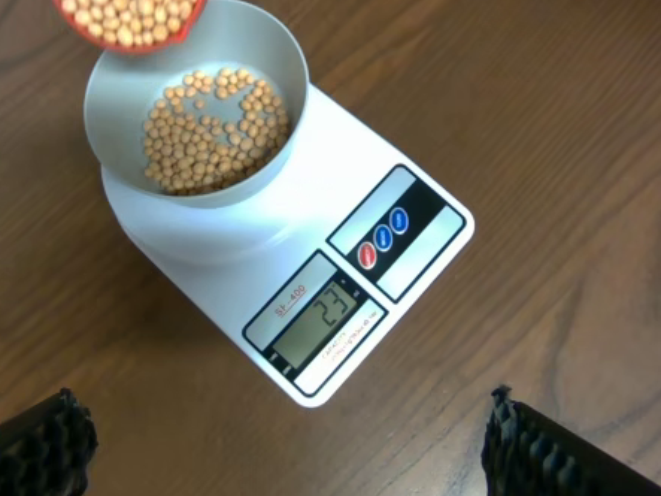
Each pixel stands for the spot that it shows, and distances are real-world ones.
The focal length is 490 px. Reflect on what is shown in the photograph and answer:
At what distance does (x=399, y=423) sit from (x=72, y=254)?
0.236m

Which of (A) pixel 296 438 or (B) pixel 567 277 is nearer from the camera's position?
(A) pixel 296 438

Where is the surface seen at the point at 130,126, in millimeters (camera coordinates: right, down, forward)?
(-116, -71, 273)

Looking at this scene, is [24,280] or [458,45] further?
[458,45]

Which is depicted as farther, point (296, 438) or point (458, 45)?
point (458, 45)

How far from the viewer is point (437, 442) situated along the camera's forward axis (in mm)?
278

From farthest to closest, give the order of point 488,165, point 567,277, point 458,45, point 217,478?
point 458,45
point 488,165
point 567,277
point 217,478

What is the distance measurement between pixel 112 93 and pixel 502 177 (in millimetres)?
242

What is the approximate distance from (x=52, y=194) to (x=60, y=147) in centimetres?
3.7

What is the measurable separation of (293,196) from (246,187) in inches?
1.60

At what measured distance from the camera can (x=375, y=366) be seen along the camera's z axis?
29.0 centimetres

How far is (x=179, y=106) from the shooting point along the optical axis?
287 mm

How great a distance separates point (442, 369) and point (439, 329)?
0.024 metres

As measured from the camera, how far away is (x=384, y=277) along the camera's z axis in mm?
288

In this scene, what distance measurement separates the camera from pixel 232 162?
27.4cm

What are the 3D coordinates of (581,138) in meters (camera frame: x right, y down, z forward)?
(0.162, -0.071, 0.328)

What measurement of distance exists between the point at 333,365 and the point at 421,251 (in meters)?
0.084

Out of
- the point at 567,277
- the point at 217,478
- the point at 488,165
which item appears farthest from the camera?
the point at 488,165

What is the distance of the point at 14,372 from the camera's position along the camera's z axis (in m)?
0.291

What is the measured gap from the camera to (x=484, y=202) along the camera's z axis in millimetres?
317

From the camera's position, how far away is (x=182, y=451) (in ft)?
0.912

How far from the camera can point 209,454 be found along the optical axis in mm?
277

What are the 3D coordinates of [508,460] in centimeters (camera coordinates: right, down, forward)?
(3.3, 4.0, 9.3)
